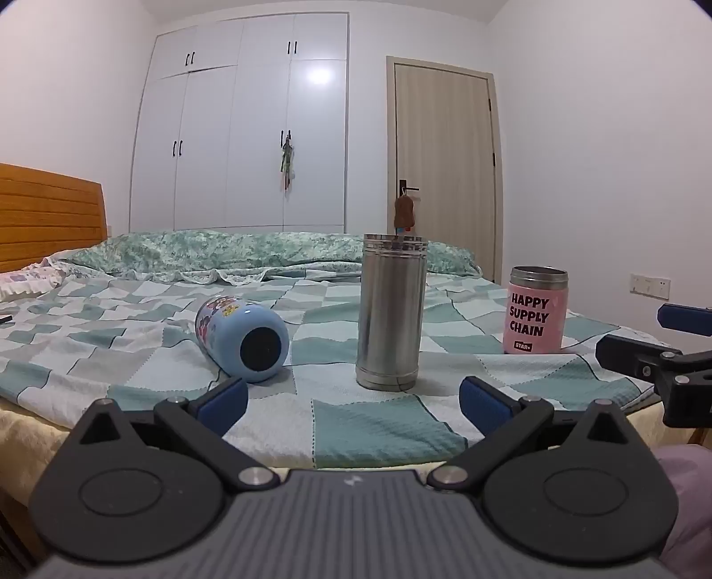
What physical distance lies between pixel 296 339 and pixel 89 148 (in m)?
2.236

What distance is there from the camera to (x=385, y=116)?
2202 millimetres

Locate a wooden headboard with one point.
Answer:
(49,214)

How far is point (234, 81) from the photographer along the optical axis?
205.8cm

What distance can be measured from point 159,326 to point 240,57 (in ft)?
8.567

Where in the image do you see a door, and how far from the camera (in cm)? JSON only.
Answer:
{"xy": [445, 169], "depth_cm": 230.1}

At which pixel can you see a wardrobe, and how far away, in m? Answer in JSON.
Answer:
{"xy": [240, 134], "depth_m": 2.135}

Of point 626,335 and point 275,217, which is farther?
point 275,217

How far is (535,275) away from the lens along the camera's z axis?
0.346 meters

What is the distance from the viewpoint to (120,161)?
1921 mm

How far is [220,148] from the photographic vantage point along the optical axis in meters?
2.139

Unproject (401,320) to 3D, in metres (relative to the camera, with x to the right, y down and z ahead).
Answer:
(0.043, 0.021, 0.307)

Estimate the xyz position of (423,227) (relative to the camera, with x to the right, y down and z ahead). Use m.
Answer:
(0.500, -0.503, 2.348)

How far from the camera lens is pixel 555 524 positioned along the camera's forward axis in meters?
0.041

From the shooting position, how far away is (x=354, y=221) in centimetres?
230.0

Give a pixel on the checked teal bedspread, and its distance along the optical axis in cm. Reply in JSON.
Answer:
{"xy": [378, 428], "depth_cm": 22.5}

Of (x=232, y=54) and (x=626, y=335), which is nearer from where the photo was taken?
(x=626, y=335)

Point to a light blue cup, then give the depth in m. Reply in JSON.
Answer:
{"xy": [243, 341], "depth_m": 0.303}

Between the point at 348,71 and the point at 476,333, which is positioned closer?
the point at 476,333

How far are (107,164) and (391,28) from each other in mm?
2460

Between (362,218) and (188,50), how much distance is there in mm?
2147

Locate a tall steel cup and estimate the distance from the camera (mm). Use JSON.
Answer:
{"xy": [390, 312], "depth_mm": 304}

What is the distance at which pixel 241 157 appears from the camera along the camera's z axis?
2163mm
